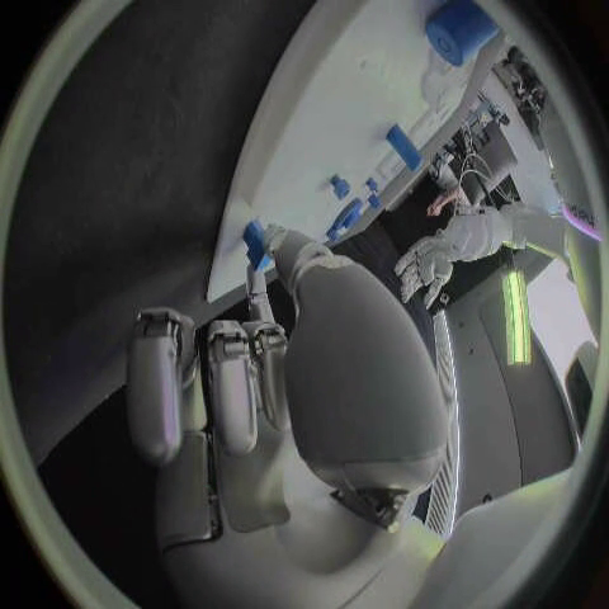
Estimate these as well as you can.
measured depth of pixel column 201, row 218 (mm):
88
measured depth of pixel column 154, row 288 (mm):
96
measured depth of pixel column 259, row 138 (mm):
66
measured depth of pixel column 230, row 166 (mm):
76
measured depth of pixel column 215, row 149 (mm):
61
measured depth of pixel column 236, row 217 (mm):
102
